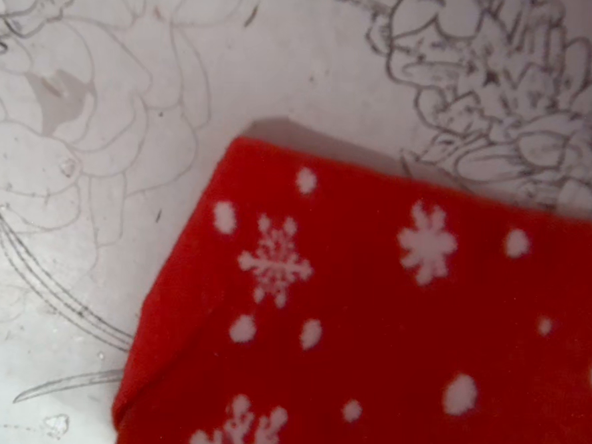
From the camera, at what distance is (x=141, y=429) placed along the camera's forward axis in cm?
8.8

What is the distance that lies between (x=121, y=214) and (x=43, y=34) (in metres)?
0.037

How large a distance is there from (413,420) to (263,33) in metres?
0.076

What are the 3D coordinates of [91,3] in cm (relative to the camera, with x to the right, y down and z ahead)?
(-3.9, -4.0, 8.2)

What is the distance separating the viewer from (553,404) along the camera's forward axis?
10.3cm

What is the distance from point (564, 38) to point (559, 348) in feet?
0.169

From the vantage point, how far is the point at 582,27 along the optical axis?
3.89 inches

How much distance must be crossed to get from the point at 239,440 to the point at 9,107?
81 millimetres

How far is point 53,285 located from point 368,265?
0.067 m

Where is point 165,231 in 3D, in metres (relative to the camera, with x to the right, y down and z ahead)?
(-0.028, 0.002, 0.094)

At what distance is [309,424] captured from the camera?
0.309 feet

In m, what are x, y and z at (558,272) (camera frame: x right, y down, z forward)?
(0.045, 0.009, 0.102)

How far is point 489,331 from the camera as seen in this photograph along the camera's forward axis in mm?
99

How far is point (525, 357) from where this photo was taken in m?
0.101

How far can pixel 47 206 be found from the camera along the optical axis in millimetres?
88

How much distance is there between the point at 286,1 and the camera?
0.291ft

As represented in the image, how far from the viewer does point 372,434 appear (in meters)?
0.097
